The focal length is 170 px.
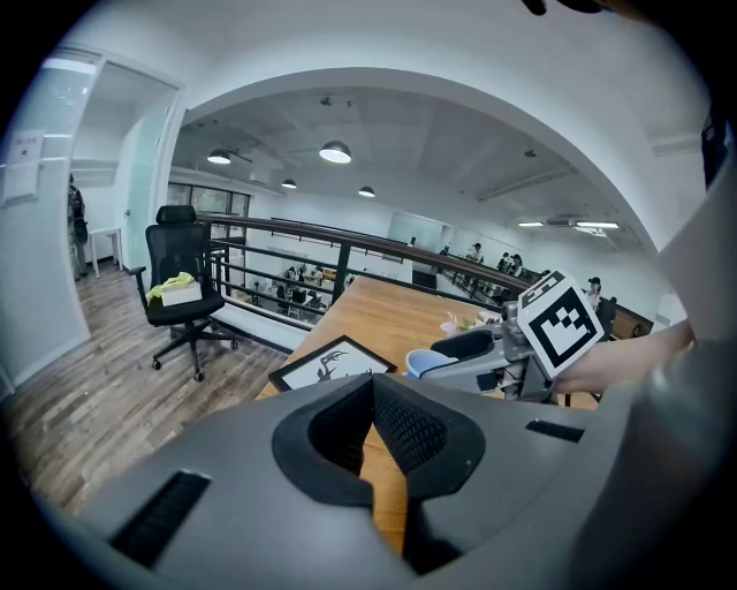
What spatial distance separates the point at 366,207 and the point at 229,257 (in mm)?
5587

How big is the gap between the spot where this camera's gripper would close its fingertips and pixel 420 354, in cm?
13.9

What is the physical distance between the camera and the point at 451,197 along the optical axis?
5379 millimetres

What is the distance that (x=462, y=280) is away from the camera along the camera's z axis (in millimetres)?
5054

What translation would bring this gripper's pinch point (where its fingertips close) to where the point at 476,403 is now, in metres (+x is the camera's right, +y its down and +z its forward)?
(0.039, -0.004, -0.048)

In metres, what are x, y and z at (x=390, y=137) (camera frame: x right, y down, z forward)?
(0.540, -3.934, 3.544)

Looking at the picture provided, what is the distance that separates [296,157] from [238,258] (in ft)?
14.548

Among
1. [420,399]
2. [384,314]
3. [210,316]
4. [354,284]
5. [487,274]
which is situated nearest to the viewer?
[420,399]

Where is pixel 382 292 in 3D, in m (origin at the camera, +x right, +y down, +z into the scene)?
(0.063, -0.001, 0.827)

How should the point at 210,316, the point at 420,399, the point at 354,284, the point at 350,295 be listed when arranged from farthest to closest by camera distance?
the point at 210,316 → the point at 354,284 → the point at 350,295 → the point at 420,399

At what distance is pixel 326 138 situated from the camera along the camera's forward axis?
379.6cm

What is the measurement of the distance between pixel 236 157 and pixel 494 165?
6524 millimetres

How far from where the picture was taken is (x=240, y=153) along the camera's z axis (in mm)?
3241

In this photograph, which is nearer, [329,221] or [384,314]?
[384,314]

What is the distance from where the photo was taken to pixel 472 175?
4.299m

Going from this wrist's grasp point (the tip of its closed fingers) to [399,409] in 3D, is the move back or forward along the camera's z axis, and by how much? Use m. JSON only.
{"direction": "back", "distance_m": 0.031}

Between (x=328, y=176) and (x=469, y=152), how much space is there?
4.650 metres

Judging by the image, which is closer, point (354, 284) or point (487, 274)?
point (354, 284)

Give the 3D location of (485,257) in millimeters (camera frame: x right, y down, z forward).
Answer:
(4417, -1333, 5877)

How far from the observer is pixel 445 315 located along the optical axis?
73.5 centimetres

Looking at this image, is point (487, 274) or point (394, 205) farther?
point (394, 205)

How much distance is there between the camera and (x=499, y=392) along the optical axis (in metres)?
0.333

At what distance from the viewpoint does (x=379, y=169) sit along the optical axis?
17.320ft

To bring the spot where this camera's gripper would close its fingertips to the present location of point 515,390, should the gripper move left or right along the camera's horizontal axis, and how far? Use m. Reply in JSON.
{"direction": "right", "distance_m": 0.149}

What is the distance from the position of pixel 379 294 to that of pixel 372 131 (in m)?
4.755

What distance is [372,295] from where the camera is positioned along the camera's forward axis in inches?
29.57

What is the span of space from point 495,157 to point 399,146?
2524 mm
